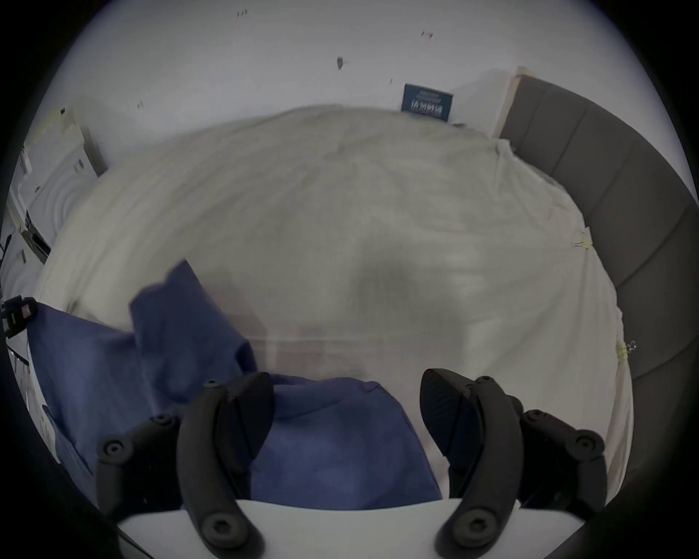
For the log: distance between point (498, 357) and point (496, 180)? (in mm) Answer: ~299 millimeters
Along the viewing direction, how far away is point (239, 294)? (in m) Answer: Approximately 0.156 meters.
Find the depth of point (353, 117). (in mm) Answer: Looks like 403 millimeters.
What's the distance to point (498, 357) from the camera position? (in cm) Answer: Estimated at 12.9 centimeters.
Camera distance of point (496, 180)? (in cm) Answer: Looks like 26.8 centimeters.
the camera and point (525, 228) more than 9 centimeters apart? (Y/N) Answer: Y
